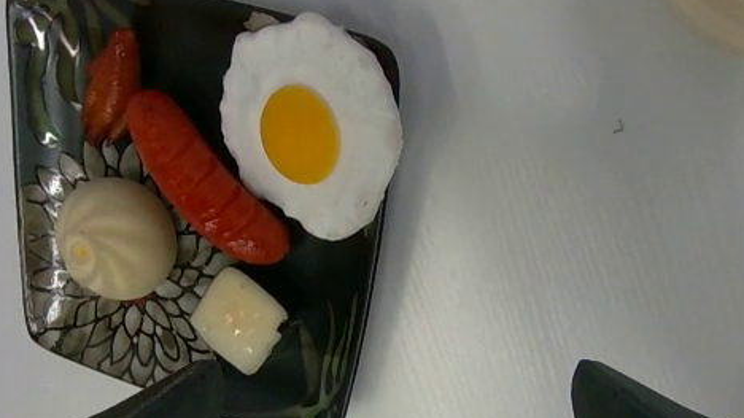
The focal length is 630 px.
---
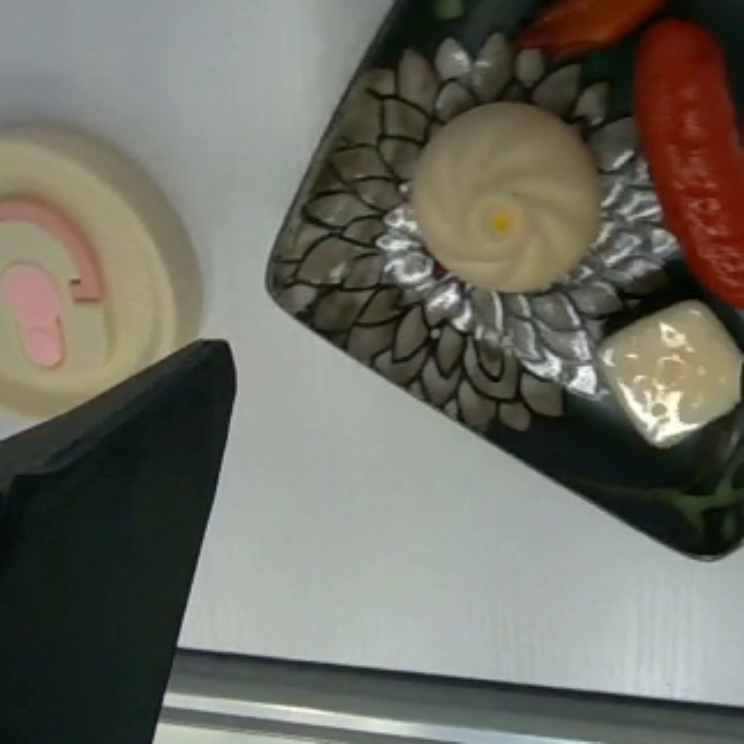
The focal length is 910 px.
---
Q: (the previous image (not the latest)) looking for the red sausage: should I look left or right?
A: Left.
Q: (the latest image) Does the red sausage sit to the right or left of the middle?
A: Right.
